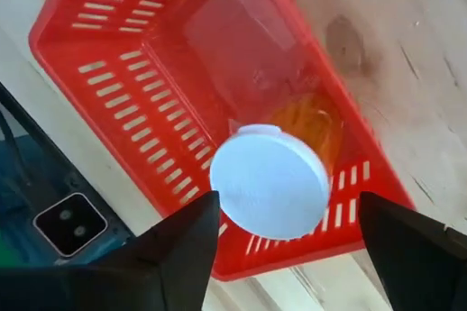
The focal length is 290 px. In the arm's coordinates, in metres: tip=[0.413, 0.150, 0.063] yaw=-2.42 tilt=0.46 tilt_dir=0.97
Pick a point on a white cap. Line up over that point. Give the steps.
White cap: at (270, 179)
Where the gripper would land: (293, 202)
Gap right in the picture ≈ -0.008 m
Gap up in the picture ≈ 0.010 m
Picture right, in the arm's axes = (cos(yaw), sin(yaw)) = (cos(-2.42), sin(-2.42)) = (-0.751, -0.661)
Picture up, in the arm's axes = (-sin(yaw), cos(yaw)) = (0.661, -0.751)
Move = gap right * picture right + gap up * picture up = -0.008 * (-0.751, -0.661) + 0.010 * (0.661, -0.751) = (0.013, -0.002) m
Target = tip + move = (0.413, 0.150) + (0.013, -0.002) = (0.426, 0.148) m
Distance to move = sqrt(0.013^2 + (-0.002)^2) = 0.013 m
Lined up already (within 0.02 m)? 0.013 < 0.02, so yes
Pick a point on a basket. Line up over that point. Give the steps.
Basket: at (171, 62)
Where the gripper would land: (293, 202)
Gap right in the picture ≈ -0.100 m
Gap up in the picture ≈ 0.035 m
Picture right, in the arm's axes = (cos(yaw), sin(yaw)) = (cos(-2.42), sin(-2.42)) = (-0.751, -0.661)
Picture up, in the arm's axes = (-sin(yaw), cos(yaw)) = (0.661, -0.751)
Move = gap right * picture right + gap up * picture up = -0.100 * (-0.751, -0.661) + 0.035 * (0.661, -0.751) = (0.098, 0.040) m
Target = tip + move = (0.413, 0.150) + (0.098, 0.040) = (0.511, 0.190) m
Distance to move = sqrt(0.098^2 + 0.040^2) = 0.106 m
Lined up already (within 0.02 m)? 0.106 >= 0.02, so no
